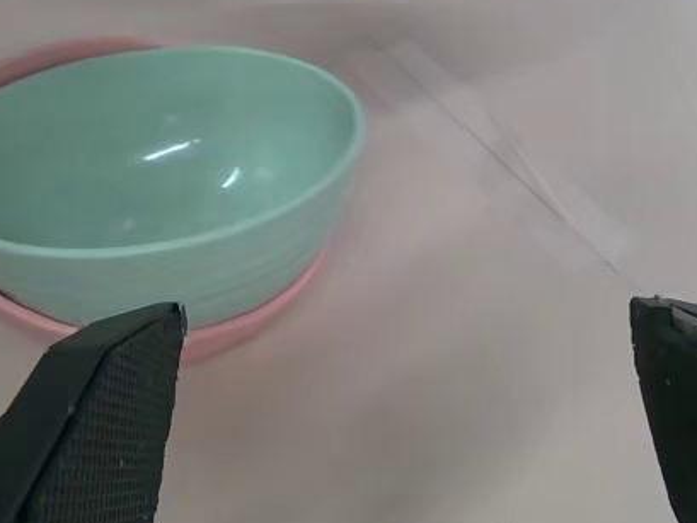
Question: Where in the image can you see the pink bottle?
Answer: The camera can't see the pink bottle from here.

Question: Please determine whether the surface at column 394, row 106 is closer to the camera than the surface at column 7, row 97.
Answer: No

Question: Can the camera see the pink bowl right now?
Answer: Yes

